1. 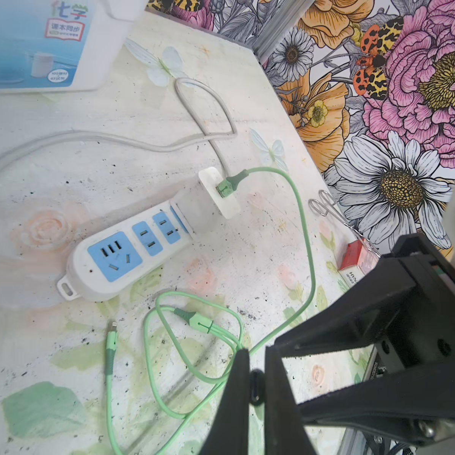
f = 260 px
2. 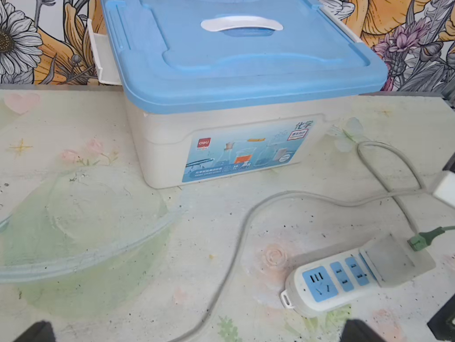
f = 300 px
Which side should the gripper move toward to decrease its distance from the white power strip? right
